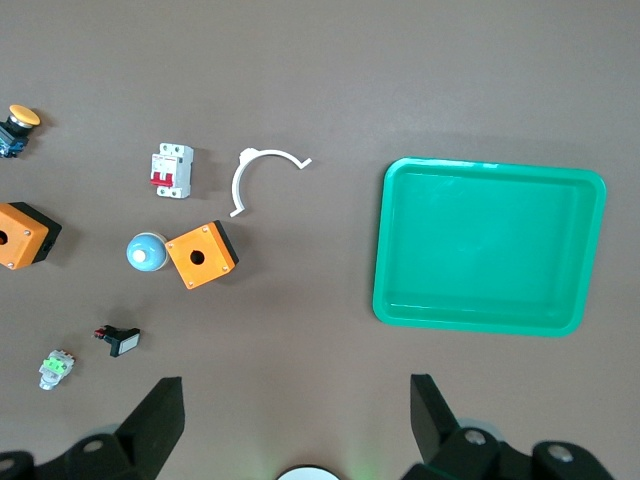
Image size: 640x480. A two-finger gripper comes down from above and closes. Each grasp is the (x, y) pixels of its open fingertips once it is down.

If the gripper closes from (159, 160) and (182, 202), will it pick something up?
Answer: No

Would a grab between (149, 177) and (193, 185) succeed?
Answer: Yes

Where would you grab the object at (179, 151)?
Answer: [[148, 169], [194, 176]]

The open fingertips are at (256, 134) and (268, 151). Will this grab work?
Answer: No

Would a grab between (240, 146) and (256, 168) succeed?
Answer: Yes

